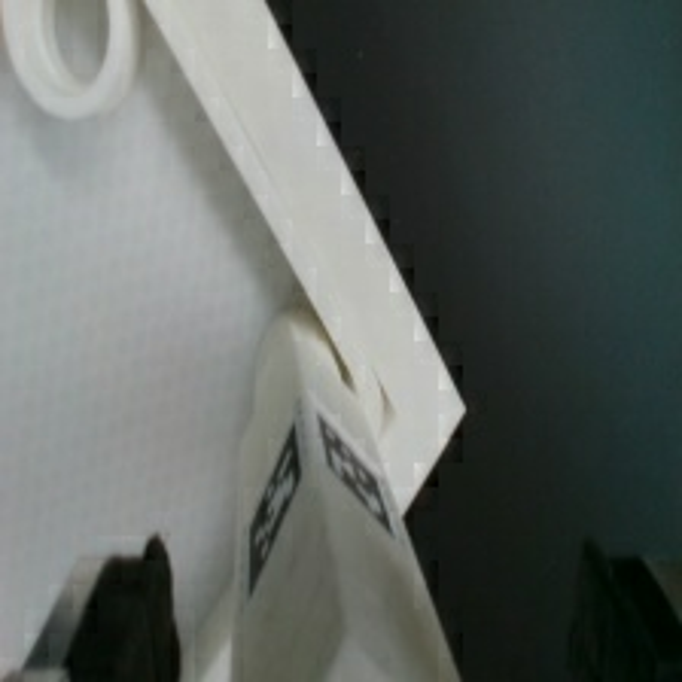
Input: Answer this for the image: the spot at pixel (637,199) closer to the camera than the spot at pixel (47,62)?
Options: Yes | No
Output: No
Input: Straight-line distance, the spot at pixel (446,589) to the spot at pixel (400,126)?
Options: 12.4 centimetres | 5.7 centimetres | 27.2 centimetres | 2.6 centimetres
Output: 12.4 centimetres
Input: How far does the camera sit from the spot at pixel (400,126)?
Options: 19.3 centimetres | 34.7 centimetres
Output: 19.3 centimetres
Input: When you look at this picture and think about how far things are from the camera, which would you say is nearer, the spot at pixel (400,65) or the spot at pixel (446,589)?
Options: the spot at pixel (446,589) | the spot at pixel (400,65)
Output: the spot at pixel (400,65)
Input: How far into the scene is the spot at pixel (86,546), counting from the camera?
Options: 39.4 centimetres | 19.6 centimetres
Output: 19.6 centimetres
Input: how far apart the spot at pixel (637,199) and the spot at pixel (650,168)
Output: 0.9 centimetres
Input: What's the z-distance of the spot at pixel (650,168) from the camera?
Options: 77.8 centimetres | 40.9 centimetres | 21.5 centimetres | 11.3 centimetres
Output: 21.5 centimetres
